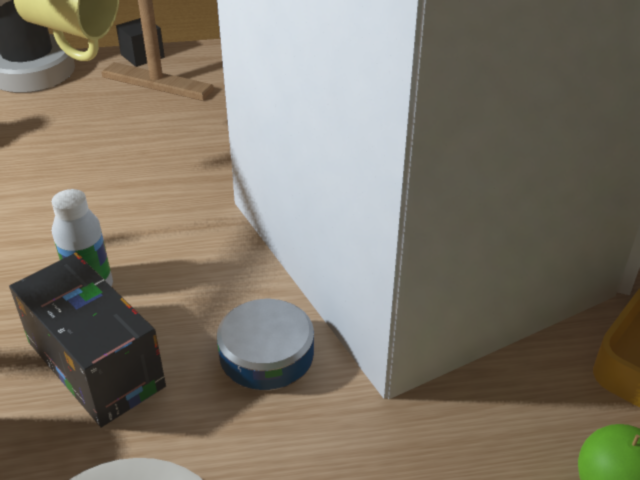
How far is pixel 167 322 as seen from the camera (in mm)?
748

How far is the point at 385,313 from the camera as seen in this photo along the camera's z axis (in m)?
0.621

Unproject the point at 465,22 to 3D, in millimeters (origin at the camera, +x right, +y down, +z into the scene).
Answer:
(87, -130, 473)

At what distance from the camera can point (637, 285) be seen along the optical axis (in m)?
0.787

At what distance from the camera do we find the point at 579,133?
592 mm

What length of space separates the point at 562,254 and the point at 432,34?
0.954 ft

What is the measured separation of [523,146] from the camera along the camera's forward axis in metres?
0.568

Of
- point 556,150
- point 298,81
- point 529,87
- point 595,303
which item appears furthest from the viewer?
point 595,303

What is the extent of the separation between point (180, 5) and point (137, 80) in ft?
6.616

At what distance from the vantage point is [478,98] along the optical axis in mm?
516

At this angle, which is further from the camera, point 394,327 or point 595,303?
point 595,303

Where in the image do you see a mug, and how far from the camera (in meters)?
[68,20], 0.794 meters

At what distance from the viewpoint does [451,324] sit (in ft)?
2.162

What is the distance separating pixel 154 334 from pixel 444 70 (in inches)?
12.56

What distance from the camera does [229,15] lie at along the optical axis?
2.360ft

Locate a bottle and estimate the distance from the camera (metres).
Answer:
[79,231], 0.723 metres

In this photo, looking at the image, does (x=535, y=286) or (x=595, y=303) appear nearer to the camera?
(x=535, y=286)

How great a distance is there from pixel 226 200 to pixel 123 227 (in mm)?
117

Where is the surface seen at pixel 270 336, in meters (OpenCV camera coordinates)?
(-0.043, 0.084, 0.687)
